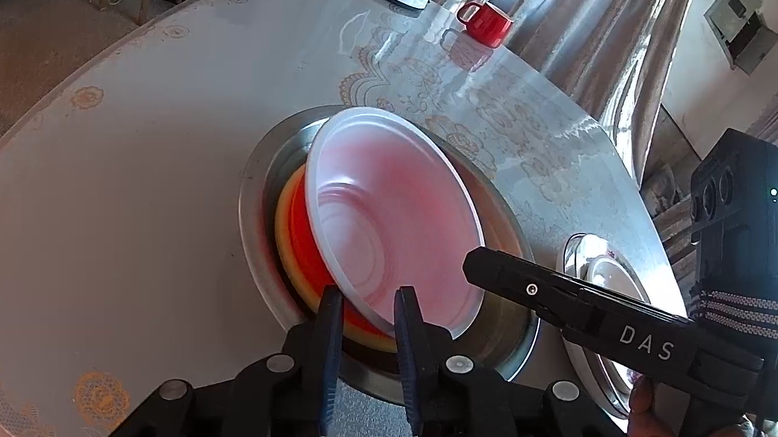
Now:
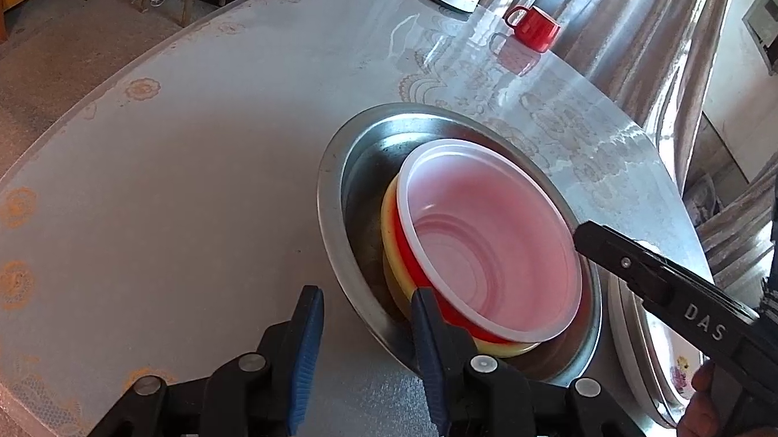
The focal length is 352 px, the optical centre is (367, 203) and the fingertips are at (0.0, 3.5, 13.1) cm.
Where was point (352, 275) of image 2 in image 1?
[269, 278]
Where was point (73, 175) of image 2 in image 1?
[22, 187]
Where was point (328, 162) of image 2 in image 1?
[252, 168]
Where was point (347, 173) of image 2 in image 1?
[271, 178]
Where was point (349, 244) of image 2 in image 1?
[268, 248]
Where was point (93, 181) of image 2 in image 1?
[40, 192]
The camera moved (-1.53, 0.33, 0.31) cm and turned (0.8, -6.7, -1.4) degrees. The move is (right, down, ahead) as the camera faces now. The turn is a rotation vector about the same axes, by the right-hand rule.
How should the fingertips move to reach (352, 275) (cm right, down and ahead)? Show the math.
Same point in image 1: (269, 278)
Lens distortion: too large to triangulate
Depth ≈ 11.8 cm
Right of the camera = (x − centre x) × depth ÷ focal length = (352 − 367) × 11.8 ÷ 352 = -0.5 cm
Down from the camera = (y − centre y) × depth ÷ focal length = (275 − 203) × 11.8 ÷ 352 = 2.4 cm
From the fingertips = (right, down, depth) − fingertips = (-0.5, 2.4, 11.8) − (0.0, 3.5, 13.1) = (-0.5, -1.1, -1.3) cm
Between the fingers? maybe
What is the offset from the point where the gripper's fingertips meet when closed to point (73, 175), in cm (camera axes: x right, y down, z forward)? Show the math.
Same point in image 1: (22, 187)
Lens distortion: too large to triangulate
Depth ≈ 14.4 cm
Right of the camera ≈ -16.3 cm
Down from the camera ≈ -1.6 cm
From the fingertips = (right, down, depth) − fingertips = (-16.3, -1.6, 14.4) − (0.0, 3.5, 13.1) = (-16.3, -5.1, 1.3) cm
Between the fingers? no
